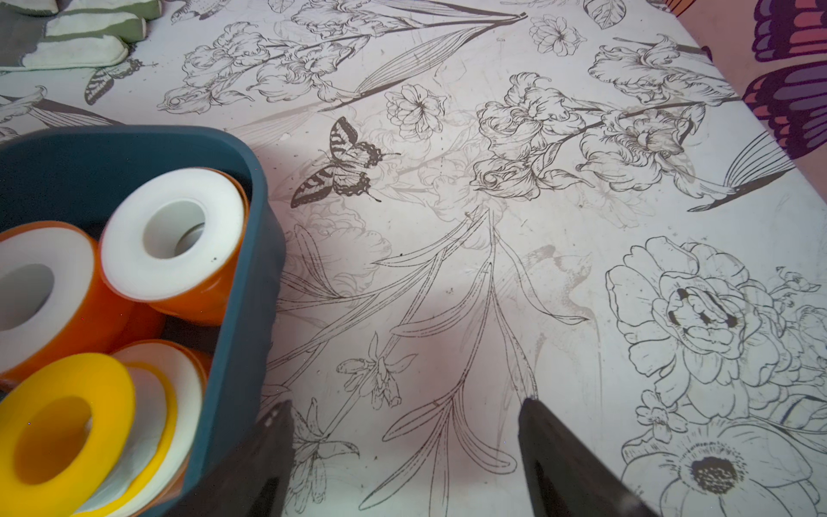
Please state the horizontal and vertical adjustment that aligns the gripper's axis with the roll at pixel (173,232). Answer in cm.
Left: 12.6 centimetres, up: 2.8 centimetres

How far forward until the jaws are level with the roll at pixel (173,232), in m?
Approx. 0.081 metres

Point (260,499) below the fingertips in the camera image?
Yes

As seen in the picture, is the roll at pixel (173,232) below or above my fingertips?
Above

